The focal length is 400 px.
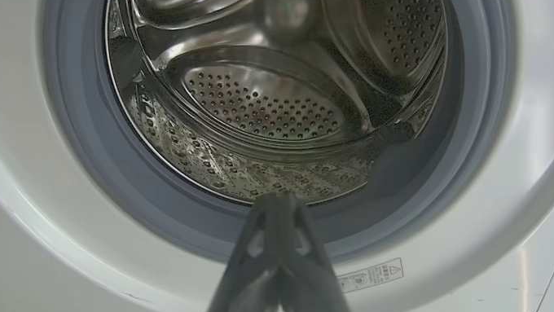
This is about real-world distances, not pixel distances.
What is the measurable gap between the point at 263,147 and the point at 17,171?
453 mm

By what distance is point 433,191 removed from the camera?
0.34 m

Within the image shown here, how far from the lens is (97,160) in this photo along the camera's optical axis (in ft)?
1.16

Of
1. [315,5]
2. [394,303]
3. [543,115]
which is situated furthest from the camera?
[315,5]

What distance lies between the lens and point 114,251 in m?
0.41

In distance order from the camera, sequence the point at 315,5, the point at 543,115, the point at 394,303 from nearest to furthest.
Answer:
the point at 543,115 < the point at 394,303 < the point at 315,5

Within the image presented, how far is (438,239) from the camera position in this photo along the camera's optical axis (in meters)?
0.36

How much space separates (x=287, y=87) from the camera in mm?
714

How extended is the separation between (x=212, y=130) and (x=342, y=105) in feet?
0.79

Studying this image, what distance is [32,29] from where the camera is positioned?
304mm

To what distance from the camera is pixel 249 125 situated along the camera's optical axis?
29.83 inches

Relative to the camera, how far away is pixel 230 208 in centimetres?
44.0

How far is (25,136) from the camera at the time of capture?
34.8cm

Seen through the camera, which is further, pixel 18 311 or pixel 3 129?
pixel 18 311

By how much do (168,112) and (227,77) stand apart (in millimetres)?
120

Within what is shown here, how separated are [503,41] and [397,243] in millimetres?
194

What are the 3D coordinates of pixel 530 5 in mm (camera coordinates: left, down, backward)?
(-168, -100, -265)

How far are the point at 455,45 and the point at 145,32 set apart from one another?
21.44 inches

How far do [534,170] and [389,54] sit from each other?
39.3 centimetres

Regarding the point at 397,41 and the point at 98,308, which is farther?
the point at 397,41

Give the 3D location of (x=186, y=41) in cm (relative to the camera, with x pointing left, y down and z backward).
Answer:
(15.2, -19.1, -68.9)

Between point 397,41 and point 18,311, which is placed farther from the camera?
point 397,41

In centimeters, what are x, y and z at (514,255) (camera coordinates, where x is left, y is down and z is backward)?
(-21.1, 8.8, -34.5)
